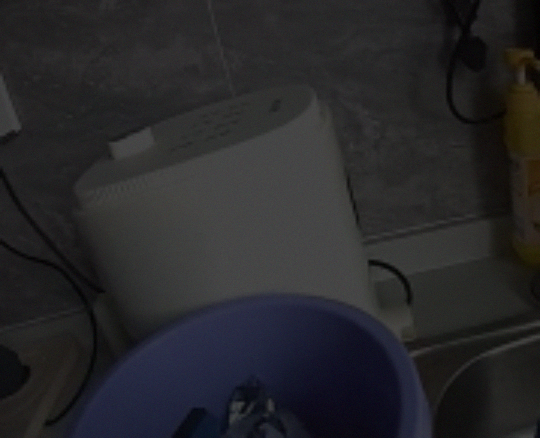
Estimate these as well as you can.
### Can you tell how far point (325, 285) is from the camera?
Roughly 0.329m

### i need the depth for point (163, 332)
Roughly 0.299m

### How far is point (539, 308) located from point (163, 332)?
Roughly 0.363m

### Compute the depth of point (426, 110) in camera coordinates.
Roughly 0.490m

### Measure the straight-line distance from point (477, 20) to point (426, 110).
Roughly 0.113m

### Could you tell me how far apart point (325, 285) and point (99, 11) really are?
Roughly 0.381m

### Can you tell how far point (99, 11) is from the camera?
Roughly 0.470m

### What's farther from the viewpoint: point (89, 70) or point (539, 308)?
Point (89, 70)

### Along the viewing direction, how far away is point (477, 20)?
Roughly 0.437m

